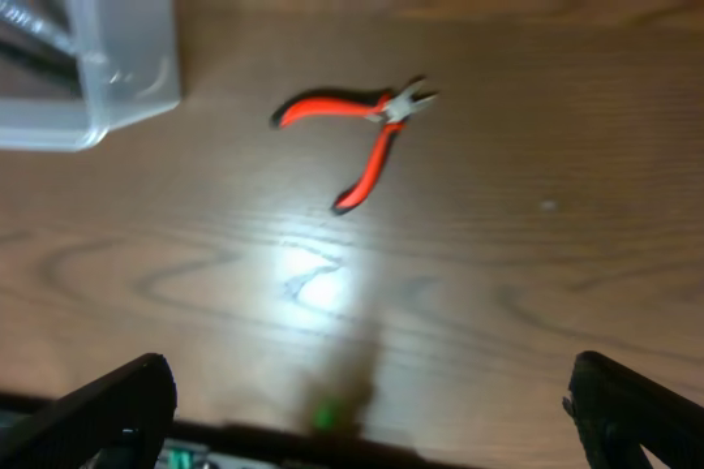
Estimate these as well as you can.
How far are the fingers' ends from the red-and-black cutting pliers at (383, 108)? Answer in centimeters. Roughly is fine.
22 cm
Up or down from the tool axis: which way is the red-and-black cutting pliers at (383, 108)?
up
